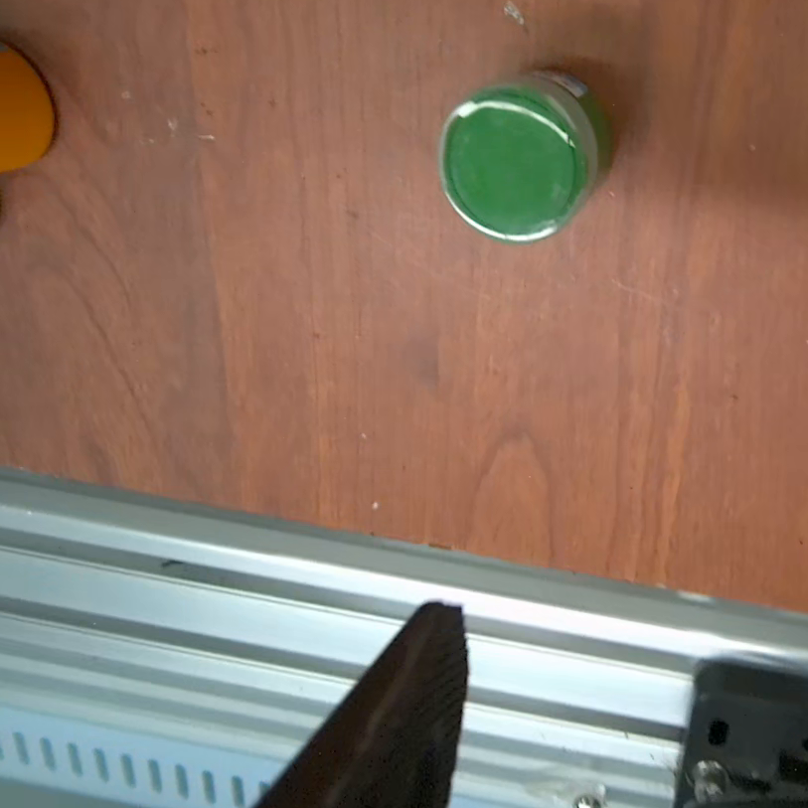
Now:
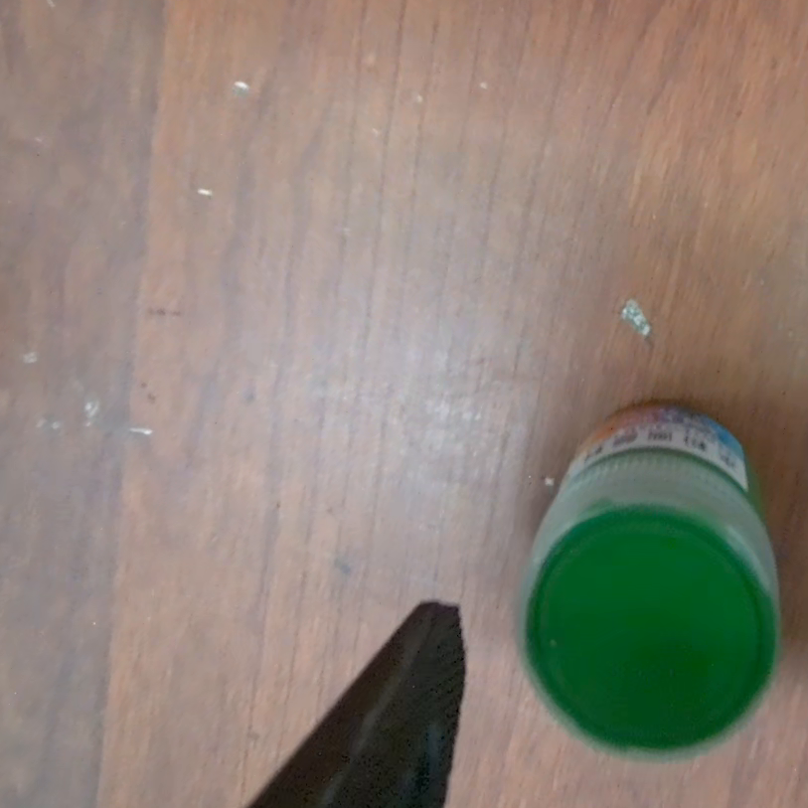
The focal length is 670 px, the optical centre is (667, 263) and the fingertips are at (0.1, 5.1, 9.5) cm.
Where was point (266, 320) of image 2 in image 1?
[274, 47]
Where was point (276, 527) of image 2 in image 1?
[305, 192]
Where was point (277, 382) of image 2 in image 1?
[289, 90]
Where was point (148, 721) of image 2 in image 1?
[248, 334]
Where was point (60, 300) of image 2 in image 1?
[137, 51]
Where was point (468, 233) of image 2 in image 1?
out of view
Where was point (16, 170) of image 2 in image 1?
out of view
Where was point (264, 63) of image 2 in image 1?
out of view
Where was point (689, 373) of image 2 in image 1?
[553, 47]
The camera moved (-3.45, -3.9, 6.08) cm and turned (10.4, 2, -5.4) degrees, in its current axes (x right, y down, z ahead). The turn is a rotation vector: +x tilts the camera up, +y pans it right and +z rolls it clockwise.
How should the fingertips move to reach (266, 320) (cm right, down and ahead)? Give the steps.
Same point in image 1: (274, 47)
Lens distortion: small, but non-square pixels can throw off triangulation
Depth ≈ 11.6 cm
Right of the camera = (x - centre x) × depth / focal length = (266 - 667) × 11.6 / 670 = -6.9 cm
Down from the camera = (y - centre y) × depth / focal length = (320 - 263) × 11.6 / 670 = 1.0 cm
Offset = (right, down, depth) - fingertips = (-6.9, 1.0, 11.6) - (0.1, 5.1, 9.5) = (-7.0, -4.1, 2.1) cm
Between the fingers? no
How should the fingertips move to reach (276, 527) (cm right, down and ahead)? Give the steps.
Same point in image 1: (305, 192)
Lens distortion: small, but non-square pixels can throw off triangulation
Depth ≈ 12.1 cm
Right of the camera ≈ -7.1 cm
Down from the camera ≈ 4.4 cm
Offset = (right, down, depth) - fingertips = (-7.1, 4.4, 12.1) - (0.1, 5.1, 9.5) = (-7.2, -0.7, 2.6) cm
Between the fingers? no
